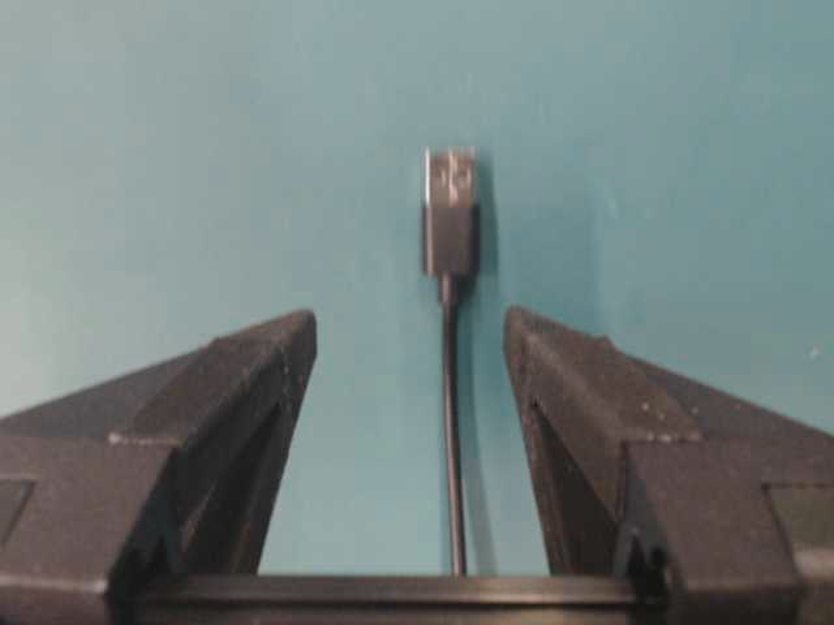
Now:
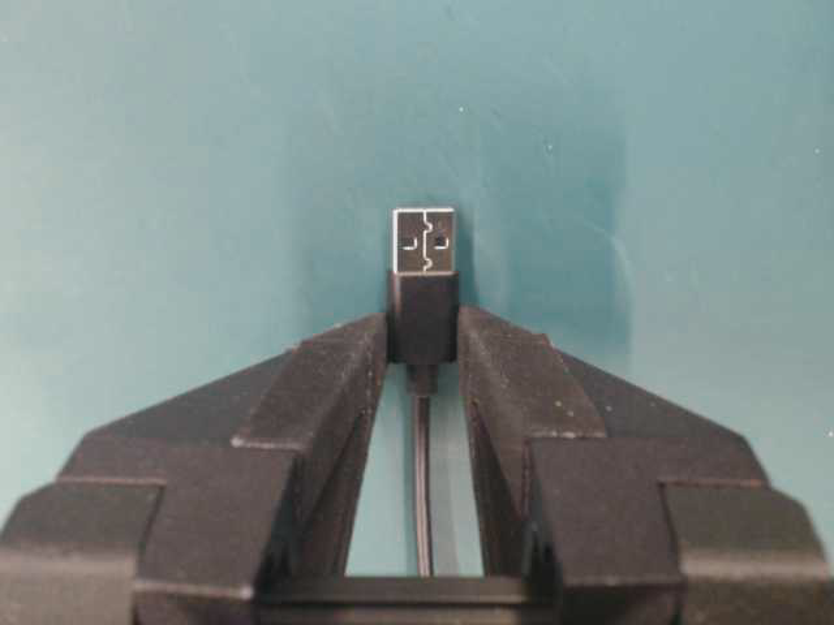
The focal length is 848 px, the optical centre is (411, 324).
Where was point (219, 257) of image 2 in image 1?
[293, 204]
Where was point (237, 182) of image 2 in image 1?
[308, 148]
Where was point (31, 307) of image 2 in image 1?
[148, 249]
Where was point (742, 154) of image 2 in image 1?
[695, 116]
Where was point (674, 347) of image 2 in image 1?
[659, 274]
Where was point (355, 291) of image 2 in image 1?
[397, 228]
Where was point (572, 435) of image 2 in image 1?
on the gripper
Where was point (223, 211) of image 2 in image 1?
[297, 169]
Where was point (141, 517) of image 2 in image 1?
on the gripper
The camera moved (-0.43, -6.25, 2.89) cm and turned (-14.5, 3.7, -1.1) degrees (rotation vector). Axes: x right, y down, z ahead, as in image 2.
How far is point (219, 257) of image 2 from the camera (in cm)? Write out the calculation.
In image 1: (293, 204)
Lens distortion: small
Without the rotation = (293, 204) rotated by (14.5, -3.7, 1.1) degrees = (230, -34)
Shift in y = -34 - 257 = -291 px
Pixels from centre = -34 - 324 = -358 px
Depth = (focal length * move down - pixels from centre * move ahead) / shift = (848 * (-6.25) - (-358) * 2.89) / (-291) = (-5300 - (-1034.62)) / (-291) = -4265.38 / (-291) = 14.7 cm
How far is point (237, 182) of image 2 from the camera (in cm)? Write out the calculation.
In image 1: (308, 148)
Lens distortion: small
Without the rotation = (308, 148) rotated by (14.5, -3.7, 1.1) degrees = (245, -100)
Shift in y = -100 - 182 = -282 px
Pixels from centre = -100 - 324 = -424 px
Depth = (focal length * move down - pixels from centre * move ahead) / shift = (848 * (-6.25) - (-424) * 2.89) / (-282) = (-5300 - (-1225.36)) / (-282) = -4074.64 / (-282) = 14.4 cm
